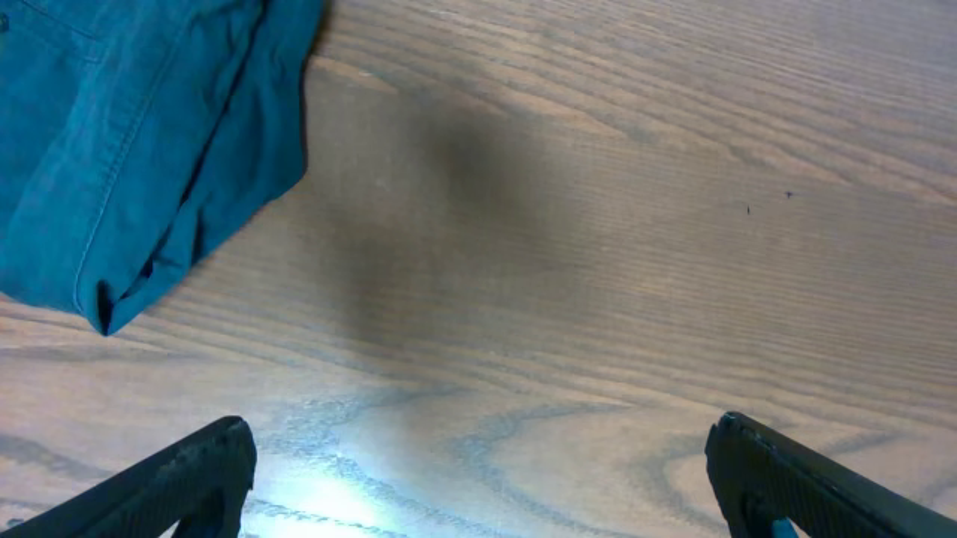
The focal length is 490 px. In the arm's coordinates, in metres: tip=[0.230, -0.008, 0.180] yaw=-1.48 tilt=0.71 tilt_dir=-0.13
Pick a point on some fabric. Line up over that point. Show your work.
Fabric: pixel (151, 136)
Spot straight below the gripper: (417, 405)
Gap right in the image ≈ -0.135 m
Gap up in the image ≈ 0.125 m
Image right, in the arm's axes = (cos(yaw), sin(yaw)) = (cos(-1.48), sin(-1.48)) = (0.091, -0.996)
Image up, in the arm's axes = (-sin(yaw), cos(yaw)) = (0.996, 0.091)
Move = gap right * image right + gap up * image up = -0.135 * (0.091, -0.996) + 0.125 * (0.996, 0.091) = (0.112, 0.146) m
New position = tip + move = (0.230, -0.008) + (0.112, 0.146) = (0.342, 0.138) m
Length of the move = sqrt(0.112^2 + 0.146^2) = 0.184 m
Lined up already (within 0.02 m)? 0.184 >= 0.02, so no
